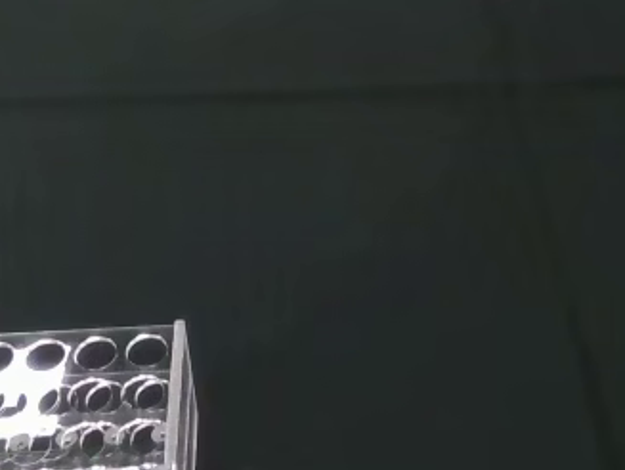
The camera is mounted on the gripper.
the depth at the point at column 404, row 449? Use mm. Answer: 601 millimetres
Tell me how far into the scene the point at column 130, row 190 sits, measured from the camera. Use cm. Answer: 74 centimetres
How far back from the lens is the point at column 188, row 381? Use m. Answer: 0.58 metres
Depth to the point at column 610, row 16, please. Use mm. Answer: 873 millimetres
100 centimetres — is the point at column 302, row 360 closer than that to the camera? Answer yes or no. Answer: yes
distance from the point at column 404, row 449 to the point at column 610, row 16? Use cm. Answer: 43 centimetres
